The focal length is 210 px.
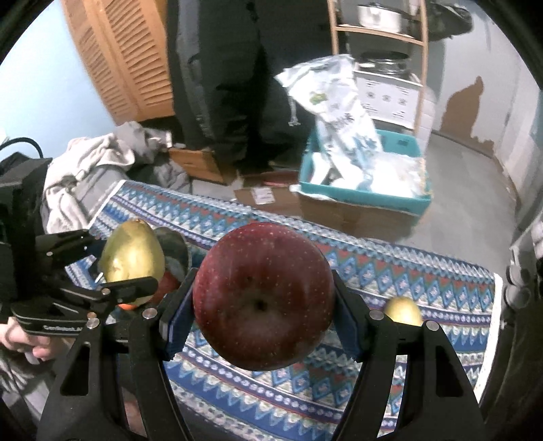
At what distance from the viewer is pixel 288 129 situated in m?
0.574

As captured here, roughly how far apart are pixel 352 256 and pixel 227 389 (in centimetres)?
30.7

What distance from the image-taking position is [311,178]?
555mm

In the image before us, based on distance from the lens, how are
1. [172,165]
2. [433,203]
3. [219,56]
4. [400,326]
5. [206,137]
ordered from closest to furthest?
[400,326], [219,56], [206,137], [433,203], [172,165]

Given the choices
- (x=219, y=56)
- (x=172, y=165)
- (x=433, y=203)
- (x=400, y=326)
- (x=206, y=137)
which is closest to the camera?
(x=400, y=326)

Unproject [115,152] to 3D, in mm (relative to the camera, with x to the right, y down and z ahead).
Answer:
(-568, -260, 634)

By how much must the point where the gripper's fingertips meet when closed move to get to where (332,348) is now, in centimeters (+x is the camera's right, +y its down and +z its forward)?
(11.0, 16.9, 14.5)

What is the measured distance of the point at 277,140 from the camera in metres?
0.638

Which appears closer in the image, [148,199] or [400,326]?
[400,326]

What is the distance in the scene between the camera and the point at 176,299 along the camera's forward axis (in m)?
0.082

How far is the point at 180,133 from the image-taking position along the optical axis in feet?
3.405

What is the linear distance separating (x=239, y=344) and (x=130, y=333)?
4.3 centimetres

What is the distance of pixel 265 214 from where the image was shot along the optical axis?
0.417 metres

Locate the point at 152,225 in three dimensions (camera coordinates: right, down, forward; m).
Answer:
(-0.295, 0.016, 0.508)

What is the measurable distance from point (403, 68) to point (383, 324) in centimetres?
79.8

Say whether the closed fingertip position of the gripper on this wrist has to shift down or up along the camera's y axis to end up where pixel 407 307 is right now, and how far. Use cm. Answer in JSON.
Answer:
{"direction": "down", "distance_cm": 9.0}

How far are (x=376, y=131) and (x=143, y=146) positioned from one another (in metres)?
0.943

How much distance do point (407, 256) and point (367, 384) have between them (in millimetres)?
349

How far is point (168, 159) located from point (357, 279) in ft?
3.475

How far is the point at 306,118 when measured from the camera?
1.724 ft

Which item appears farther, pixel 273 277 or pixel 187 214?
pixel 187 214

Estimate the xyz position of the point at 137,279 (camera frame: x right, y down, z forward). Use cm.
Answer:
(-10.2, 4.8, 14.3)

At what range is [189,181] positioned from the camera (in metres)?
1.126

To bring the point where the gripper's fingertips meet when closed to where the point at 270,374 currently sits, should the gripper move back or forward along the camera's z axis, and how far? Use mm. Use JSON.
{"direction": "forward", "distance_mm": 135}

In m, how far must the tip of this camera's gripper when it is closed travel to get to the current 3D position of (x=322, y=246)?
0.255

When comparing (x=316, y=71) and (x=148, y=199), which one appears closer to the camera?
(x=316, y=71)

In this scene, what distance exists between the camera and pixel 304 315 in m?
0.076
